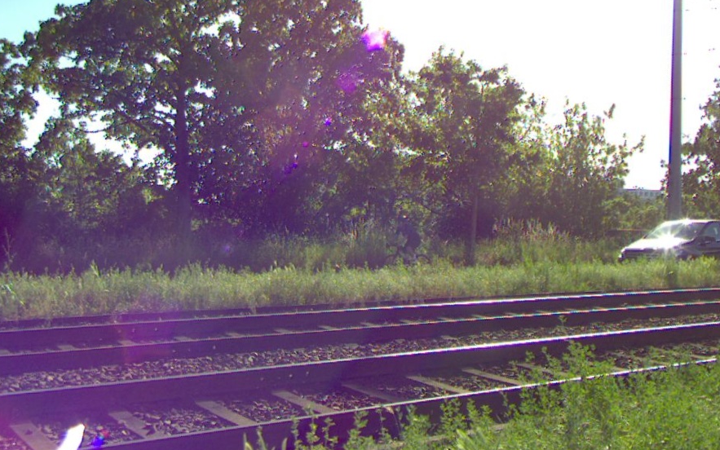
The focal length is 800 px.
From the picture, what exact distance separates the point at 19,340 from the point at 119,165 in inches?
810

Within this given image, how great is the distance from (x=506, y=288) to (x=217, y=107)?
16.1m

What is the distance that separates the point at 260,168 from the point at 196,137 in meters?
3.05

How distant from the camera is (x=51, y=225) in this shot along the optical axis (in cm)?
2286

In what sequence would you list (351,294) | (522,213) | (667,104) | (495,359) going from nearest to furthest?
(495,359), (351,294), (667,104), (522,213)

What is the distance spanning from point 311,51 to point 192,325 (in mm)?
22706

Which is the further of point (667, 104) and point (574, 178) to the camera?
point (574, 178)

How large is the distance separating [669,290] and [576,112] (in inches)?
981

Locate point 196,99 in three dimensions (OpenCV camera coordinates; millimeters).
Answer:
(-4941, -3627, 23687)

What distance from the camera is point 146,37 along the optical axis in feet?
76.1

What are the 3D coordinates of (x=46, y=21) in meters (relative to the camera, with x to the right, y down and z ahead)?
(-8.94, -5.57, 21.87)

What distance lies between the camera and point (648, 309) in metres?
12.2

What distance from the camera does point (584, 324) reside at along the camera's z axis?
1024cm

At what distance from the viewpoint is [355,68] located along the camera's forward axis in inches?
1045

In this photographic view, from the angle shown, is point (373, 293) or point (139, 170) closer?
point (373, 293)

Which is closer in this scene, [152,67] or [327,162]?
[152,67]

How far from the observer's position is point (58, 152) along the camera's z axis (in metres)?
30.3

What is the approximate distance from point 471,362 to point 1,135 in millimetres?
21877

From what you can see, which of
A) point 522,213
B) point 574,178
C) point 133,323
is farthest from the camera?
point 574,178

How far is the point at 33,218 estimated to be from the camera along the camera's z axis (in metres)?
16.1

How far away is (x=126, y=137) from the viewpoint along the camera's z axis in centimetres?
2931

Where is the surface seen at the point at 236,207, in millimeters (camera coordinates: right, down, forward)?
(-5142, -707, 33006)

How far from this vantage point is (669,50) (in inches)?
1239
